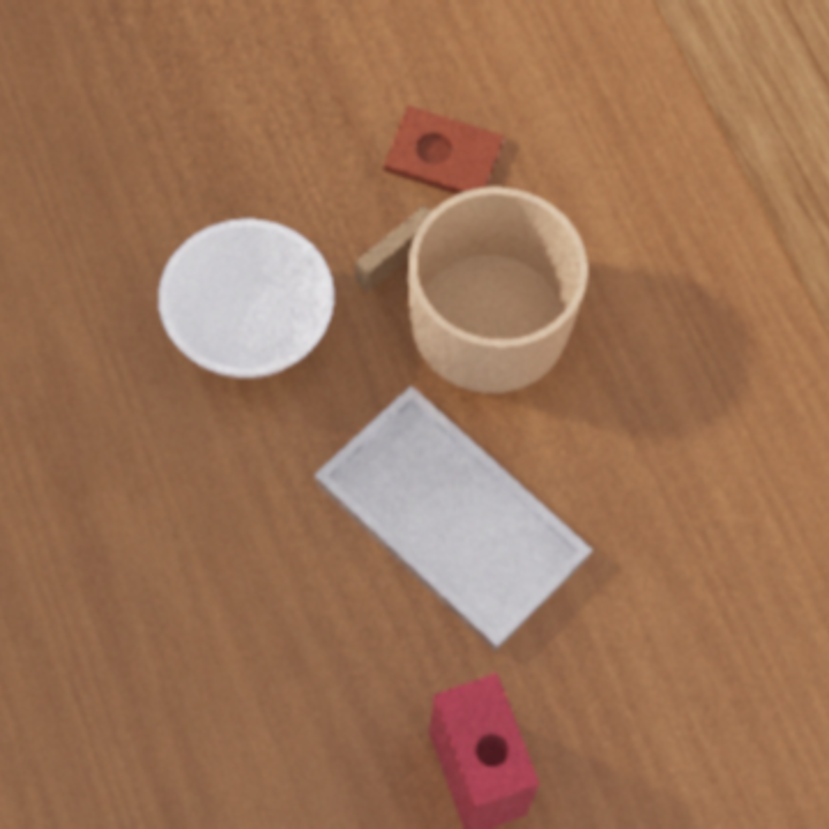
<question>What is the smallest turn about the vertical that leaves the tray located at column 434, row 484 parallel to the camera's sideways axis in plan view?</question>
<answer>44 degrees.</answer>
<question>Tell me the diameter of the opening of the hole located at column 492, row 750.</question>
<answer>1.7 cm.</answer>
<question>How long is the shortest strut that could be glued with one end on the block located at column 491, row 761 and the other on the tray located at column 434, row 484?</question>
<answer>3.3 cm.</answer>
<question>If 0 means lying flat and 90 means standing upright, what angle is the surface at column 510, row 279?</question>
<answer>0 degrees.</answer>
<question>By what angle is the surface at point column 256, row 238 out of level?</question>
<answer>69 degrees.</answer>
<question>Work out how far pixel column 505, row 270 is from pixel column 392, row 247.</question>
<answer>7.2 cm.</answer>
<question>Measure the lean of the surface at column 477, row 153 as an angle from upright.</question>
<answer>90 degrees.</answer>
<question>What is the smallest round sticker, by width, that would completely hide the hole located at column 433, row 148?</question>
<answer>2.3 cm.</answer>
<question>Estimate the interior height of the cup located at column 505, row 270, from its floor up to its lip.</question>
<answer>6.9 cm.</answer>
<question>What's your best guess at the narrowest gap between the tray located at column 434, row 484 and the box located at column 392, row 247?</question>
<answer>7.0 cm.</answer>
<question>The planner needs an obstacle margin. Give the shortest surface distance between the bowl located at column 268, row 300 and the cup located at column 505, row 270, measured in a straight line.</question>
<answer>4.3 cm.</answer>
